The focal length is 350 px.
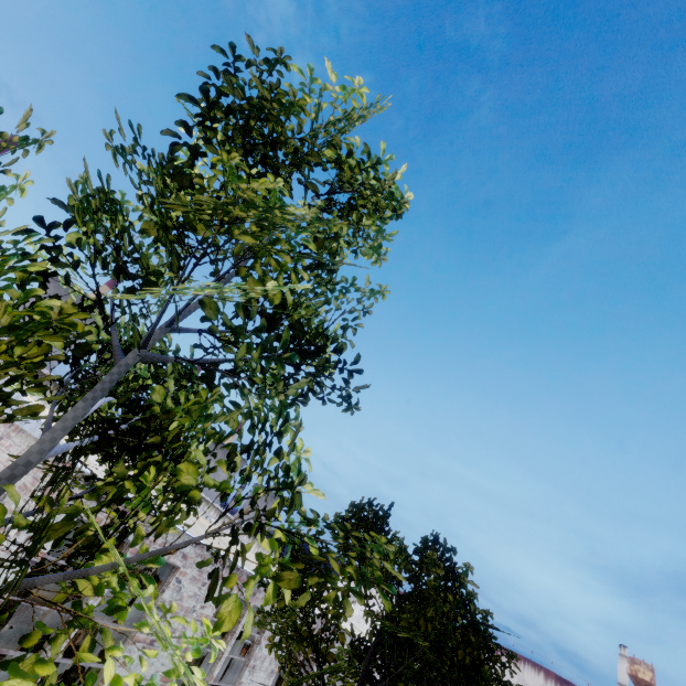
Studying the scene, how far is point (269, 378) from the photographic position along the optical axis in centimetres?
569

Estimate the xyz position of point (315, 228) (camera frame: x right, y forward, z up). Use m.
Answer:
(-0.50, 6.36, 2.07)

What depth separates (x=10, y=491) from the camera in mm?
3036

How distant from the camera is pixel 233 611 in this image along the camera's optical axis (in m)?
2.69

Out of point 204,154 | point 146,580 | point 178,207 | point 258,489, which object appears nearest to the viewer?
point 178,207

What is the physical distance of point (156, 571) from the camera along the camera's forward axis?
23.3 m

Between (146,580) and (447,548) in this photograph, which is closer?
(146,580)

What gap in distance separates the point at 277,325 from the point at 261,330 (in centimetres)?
58

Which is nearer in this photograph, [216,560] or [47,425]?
[216,560]

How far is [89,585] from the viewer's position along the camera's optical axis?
3110 millimetres

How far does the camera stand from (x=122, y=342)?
4939 mm

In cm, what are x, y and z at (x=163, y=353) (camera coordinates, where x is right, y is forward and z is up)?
(-279, 548, -16)

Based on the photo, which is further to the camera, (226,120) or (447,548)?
(447,548)

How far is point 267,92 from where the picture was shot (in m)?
3.85

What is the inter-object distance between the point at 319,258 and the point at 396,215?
4.10 m

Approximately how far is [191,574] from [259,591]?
3.95 metres

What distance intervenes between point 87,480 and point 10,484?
119cm

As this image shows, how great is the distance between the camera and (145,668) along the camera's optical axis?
253 centimetres

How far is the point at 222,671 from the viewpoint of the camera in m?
20.9

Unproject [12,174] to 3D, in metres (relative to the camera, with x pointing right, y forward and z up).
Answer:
(-2.43, 2.57, 1.24)

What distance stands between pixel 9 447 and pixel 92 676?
9096 mm

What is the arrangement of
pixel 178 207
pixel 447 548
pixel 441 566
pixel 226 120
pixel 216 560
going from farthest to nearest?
pixel 447 548
pixel 441 566
pixel 226 120
pixel 178 207
pixel 216 560

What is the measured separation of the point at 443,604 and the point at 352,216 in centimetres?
823
